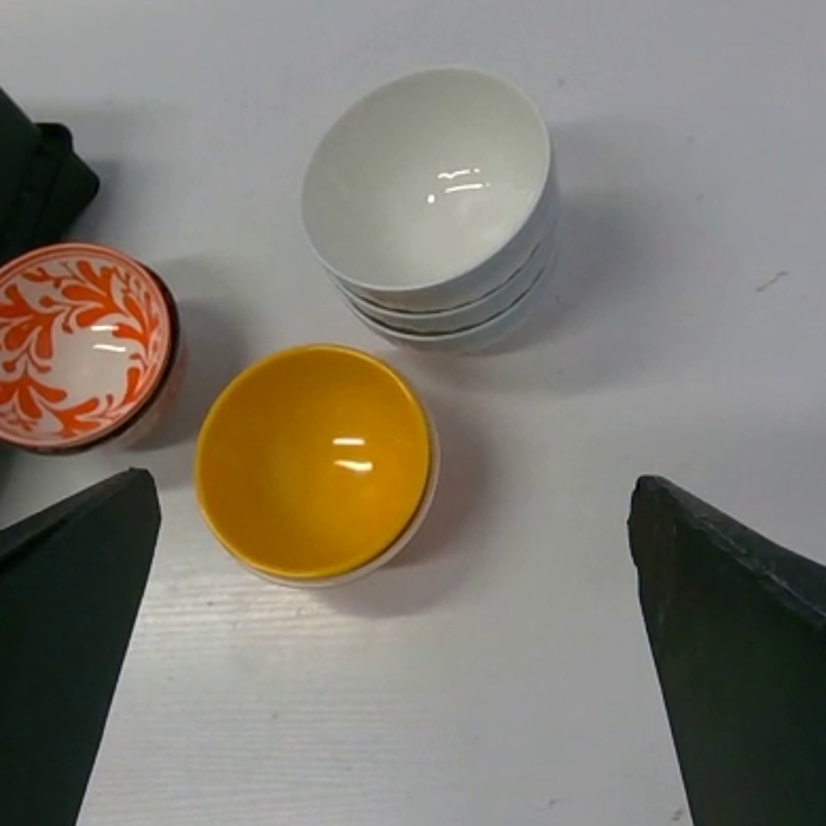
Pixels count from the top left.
The orange-patterned bowl at pixel (68, 342): nearer than 70 centimeters to the end effector's fingertips?
=> Yes
Find the distance between the yellow bowl at pixel (312, 445) and the camera. No need to be exact.
=> Around 42 centimeters
Quick one: is the yellow bowl at pixel (312, 445) leftward of the tool tip?
=> Yes
